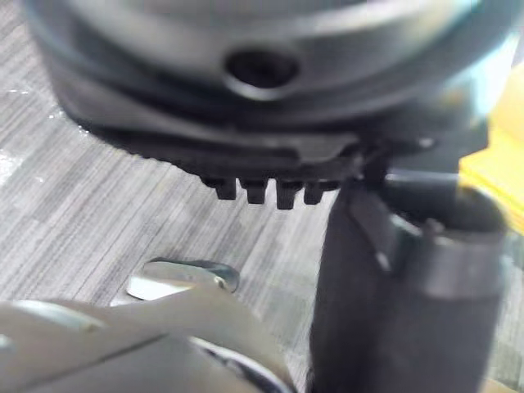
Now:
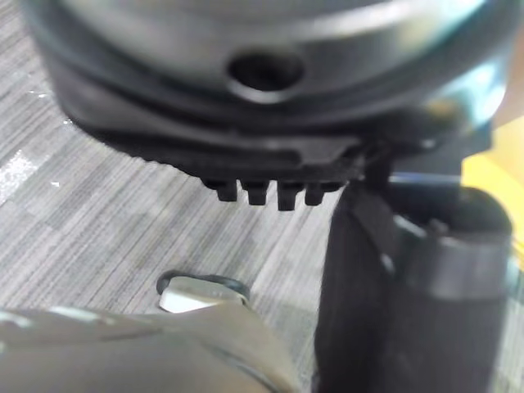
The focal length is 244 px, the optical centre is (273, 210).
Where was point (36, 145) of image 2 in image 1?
[19, 141]
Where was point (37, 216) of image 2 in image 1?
[23, 211]
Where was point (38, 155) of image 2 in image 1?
[21, 151]
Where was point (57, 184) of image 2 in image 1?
[41, 178]
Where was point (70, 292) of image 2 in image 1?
[59, 283]
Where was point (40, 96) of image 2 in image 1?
[21, 93]
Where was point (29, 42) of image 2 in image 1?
[10, 43]
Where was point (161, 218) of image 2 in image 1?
[145, 206]
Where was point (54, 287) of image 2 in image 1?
[43, 278]
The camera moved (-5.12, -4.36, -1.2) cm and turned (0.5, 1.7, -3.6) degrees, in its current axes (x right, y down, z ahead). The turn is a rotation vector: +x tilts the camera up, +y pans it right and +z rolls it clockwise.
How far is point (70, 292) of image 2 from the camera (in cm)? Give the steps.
In image 1: (59, 283)
Lens distortion: small
Without the rotation = (59, 283) rotated by (-0.5, -1.7, 3.6) degrees = (41, 273)
Parallax in x = 41 - 70 = -29 px
Pixels from centre = 41 - 273 = -232 px
Depth = (focal length * move right - pixels from centre * move ahead) / parallax = (244 * (-5.12) - (-232) * (-1.2)) / (-29) = (-1249.28 - 278.4) / (-29) = -1527.68 / (-29) = 52.7 cm
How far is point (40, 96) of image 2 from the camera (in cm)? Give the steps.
In image 1: (21, 93)
Lens distortion: too large to triangulate
Depth by eye ≈ 55.8 cm
